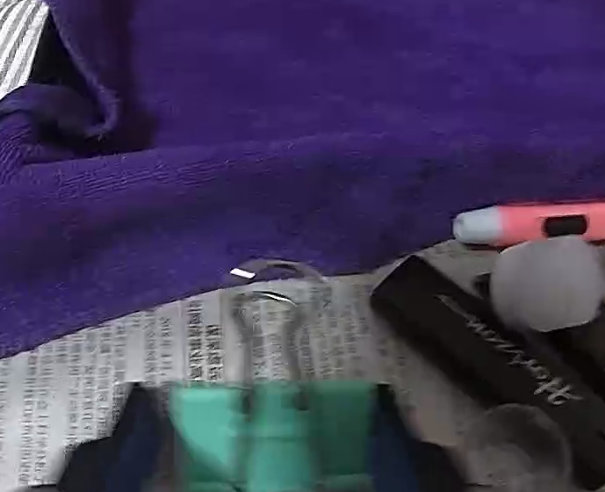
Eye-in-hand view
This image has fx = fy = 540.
- Which one is less deep in the scene, the teal binder clip at (274, 440) or the purple towel at (355, 71)?
- The teal binder clip
- The spot at pixel (263, 41) or the spot at pixel (278, 299), which one's closer?
- The spot at pixel (278, 299)
- How big is the depth gap between the black tube at (494, 369) and the spot at pixel (402, 414)? Measure in inches.
- 0.9 inches
- Please tell me the depth of the spot at pixel (537, 423) as seen from the camera. Measure in inches.
- 4.5 inches
- which one closer to camera, the spot at pixel (31, 456) or the spot at pixel (589, 137)?
- The spot at pixel (31, 456)
- I'd like to know the distance between the spot at pixel (402, 414) and the black tube at (494, 369). Measure in inches.
- 1.4 inches
